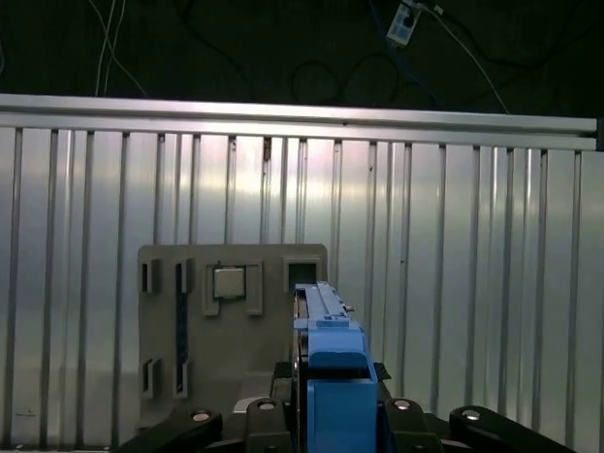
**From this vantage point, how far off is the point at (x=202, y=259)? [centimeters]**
42.2 centimeters

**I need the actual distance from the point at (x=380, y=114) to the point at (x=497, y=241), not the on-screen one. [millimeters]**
198 millimeters

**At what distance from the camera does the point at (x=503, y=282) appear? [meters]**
0.440 meters

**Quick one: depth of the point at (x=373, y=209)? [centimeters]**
44.0 centimeters

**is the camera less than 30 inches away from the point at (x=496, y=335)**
Yes

